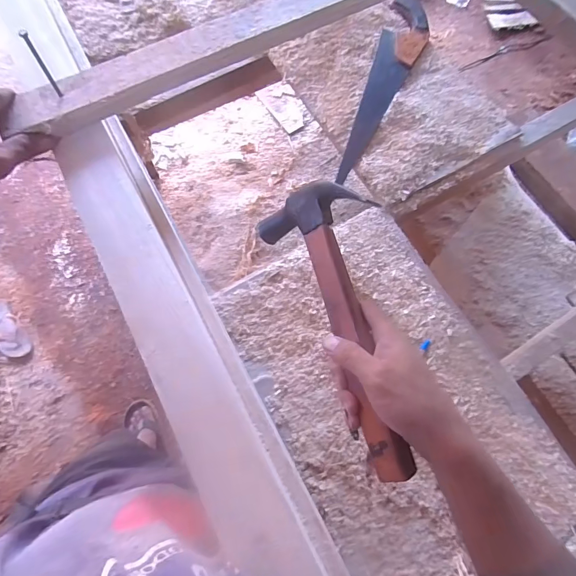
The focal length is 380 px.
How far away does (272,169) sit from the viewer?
1.568m

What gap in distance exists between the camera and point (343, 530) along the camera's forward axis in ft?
1.544

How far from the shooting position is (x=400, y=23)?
752 mm

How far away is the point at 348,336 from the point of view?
33.8 centimetres

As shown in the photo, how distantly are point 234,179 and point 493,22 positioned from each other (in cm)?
151.9

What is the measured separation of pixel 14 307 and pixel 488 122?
1.575 m

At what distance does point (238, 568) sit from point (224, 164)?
148.9cm

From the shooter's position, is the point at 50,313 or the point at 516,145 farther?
the point at 50,313

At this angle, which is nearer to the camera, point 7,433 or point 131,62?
point 131,62

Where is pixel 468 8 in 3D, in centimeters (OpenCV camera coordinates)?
(91.7, -142.4, 191.5)

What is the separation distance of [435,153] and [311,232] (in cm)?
41.5

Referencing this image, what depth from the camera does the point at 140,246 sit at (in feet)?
1.185

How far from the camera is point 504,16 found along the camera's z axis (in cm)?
183.5

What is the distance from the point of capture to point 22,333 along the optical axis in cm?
134.1

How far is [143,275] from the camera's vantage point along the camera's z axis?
35.2cm

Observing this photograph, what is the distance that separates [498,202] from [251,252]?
2.621 feet

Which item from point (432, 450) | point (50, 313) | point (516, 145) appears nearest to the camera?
point (432, 450)

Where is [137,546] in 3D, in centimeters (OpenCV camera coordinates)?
(-11.0, 18.8, 27.3)

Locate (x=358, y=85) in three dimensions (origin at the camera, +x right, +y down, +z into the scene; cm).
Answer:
(13.0, -37.5, 69.7)

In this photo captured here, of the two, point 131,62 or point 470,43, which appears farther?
point 470,43

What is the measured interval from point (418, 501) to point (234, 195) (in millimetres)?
1270

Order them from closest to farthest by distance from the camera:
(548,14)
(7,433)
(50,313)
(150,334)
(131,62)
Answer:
(150,334) < (131,62) < (548,14) < (7,433) < (50,313)

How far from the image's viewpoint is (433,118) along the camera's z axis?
0.677 metres
